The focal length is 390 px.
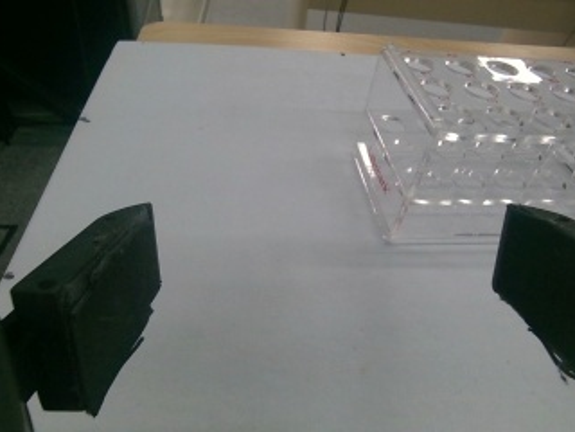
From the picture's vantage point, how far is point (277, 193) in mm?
228

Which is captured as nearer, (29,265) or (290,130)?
(29,265)

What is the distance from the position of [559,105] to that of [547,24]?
1704 mm

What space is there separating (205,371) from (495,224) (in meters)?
0.170

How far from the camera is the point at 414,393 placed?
15.6cm

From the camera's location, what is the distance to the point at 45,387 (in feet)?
0.204

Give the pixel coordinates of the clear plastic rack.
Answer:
[518,135]

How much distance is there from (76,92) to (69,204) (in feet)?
4.051

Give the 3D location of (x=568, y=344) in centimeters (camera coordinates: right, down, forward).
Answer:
(5.7, 2.6, 7.8)

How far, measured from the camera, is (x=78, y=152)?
236 millimetres

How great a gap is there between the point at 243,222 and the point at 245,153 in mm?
59

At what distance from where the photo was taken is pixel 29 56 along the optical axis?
111.7 centimetres

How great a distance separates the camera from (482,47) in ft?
1.526

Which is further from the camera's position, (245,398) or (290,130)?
(290,130)

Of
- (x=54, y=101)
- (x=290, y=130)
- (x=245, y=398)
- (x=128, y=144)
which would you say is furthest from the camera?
(x=54, y=101)

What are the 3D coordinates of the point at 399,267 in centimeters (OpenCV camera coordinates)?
(5.7, 2.6, 20.0)

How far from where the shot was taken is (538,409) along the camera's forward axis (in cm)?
15.6

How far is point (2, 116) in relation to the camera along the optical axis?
1227 mm
